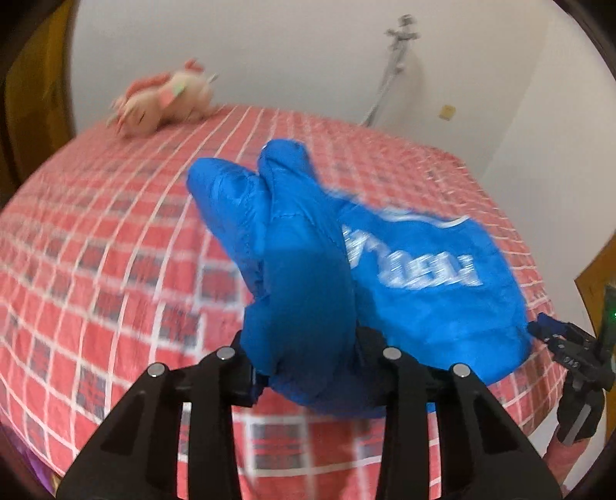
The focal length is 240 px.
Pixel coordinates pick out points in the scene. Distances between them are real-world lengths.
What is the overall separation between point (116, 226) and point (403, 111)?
51.34 inches

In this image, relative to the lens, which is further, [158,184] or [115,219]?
[158,184]

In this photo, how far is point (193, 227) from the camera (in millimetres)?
279

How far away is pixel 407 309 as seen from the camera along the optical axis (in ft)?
0.728

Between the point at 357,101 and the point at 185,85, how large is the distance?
846mm

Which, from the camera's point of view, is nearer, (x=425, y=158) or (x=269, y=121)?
(x=269, y=121)

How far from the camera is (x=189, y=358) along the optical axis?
17.8cm

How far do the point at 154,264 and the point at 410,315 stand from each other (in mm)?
284

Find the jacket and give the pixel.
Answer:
[300,269]

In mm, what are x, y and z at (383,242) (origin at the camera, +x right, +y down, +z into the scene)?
(91, -14, 280)

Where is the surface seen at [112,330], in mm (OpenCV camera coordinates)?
(-197, 77, 167)

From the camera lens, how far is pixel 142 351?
0.548ft

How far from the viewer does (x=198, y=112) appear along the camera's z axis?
52.1 cm

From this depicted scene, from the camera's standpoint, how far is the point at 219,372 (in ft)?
0.214

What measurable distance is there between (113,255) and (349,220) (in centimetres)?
30.2

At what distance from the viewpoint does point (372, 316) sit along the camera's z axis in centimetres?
21.2

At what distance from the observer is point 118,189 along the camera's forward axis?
11.49 inches

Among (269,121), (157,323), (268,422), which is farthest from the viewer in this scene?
(269,121)
